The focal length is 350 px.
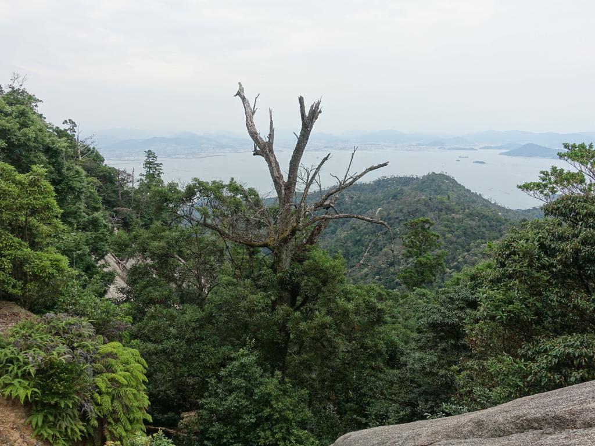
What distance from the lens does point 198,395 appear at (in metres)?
7.42

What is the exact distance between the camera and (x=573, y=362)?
4281mm

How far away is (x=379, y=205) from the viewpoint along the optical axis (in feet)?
164

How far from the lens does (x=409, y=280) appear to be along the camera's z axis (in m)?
23.5

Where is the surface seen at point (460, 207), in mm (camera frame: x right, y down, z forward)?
(20622, -1948, 44000)

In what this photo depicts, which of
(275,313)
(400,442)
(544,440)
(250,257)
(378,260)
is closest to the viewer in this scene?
(544,440)

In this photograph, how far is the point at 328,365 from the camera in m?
7.99

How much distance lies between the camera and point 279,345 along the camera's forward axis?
835 cm

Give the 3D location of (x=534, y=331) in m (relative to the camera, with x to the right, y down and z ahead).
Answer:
(3.60, 1.64, 5.27)

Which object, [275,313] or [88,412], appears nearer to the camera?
[88,412]

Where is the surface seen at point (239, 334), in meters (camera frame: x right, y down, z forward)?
(-1.35, 2.61, 8.11)

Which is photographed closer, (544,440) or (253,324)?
(544,440)

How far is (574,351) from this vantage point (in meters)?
4.18

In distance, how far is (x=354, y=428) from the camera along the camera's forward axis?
7.61 meters

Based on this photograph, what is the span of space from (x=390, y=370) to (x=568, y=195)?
17.1 feet

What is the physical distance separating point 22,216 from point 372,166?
762 cm

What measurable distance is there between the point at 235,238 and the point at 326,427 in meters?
4.90

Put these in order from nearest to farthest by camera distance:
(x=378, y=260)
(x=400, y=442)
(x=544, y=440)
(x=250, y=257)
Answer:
1. (x=544, y=440)
2. (x=400, y=442)
3. (x=250, y=257)
4. (x=378, y=260)

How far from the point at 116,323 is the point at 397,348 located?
6.82 m

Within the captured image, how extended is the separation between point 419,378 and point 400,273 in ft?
58.8

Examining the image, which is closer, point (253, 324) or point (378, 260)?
point (253, 324)

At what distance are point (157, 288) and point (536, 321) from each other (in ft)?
24.9

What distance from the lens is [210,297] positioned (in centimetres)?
897
